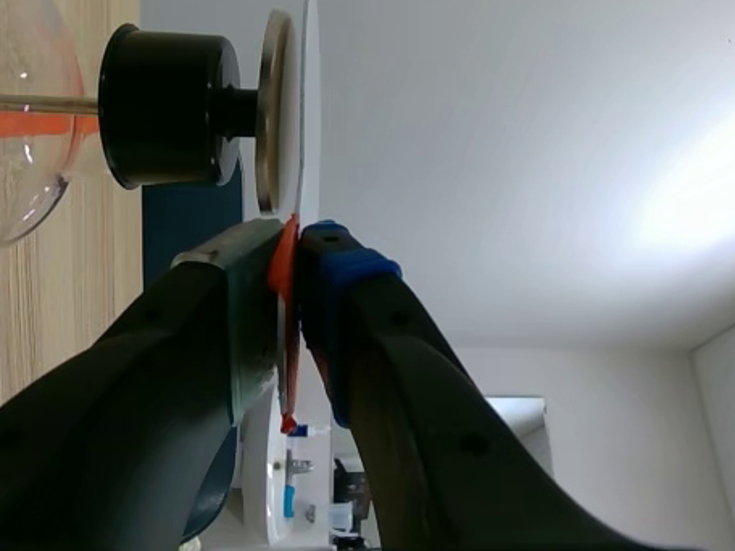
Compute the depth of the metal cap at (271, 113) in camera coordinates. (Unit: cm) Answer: 14 centimetres
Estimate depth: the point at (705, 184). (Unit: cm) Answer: 175 centimetres
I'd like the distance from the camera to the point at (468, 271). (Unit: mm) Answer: 2255 millimetres
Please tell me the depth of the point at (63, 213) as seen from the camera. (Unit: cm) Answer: 38 centimetres
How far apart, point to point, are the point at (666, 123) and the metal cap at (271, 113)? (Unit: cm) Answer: 161 centimetres
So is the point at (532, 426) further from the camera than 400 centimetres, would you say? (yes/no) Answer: no
